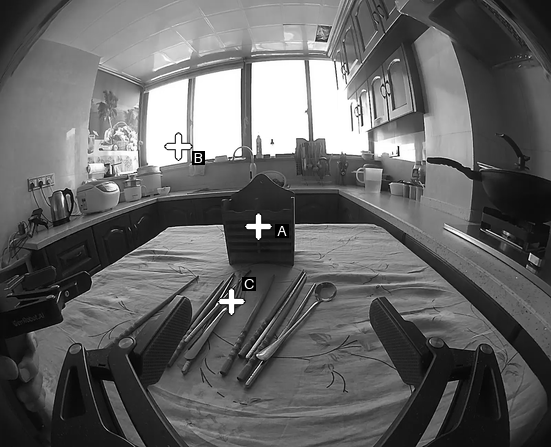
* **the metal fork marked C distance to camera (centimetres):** 29.2
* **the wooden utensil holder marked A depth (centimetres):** 39.2
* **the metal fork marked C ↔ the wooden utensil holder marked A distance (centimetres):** 15.3
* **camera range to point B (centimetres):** 191.9
